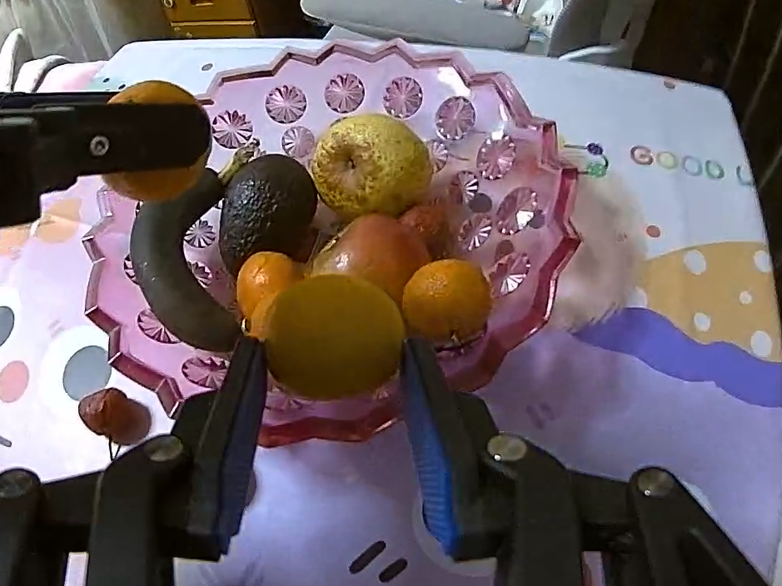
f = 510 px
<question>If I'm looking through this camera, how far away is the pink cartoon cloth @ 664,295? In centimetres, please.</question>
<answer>26.3</answer>
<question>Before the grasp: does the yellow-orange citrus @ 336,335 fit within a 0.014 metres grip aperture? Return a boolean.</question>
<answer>False</answer>
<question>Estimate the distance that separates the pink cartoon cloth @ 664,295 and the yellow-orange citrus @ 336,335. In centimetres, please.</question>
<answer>25.2</answer>
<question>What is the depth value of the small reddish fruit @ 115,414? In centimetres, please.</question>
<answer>26.0</answer>
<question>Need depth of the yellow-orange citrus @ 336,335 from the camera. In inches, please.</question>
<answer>4.5</answer>
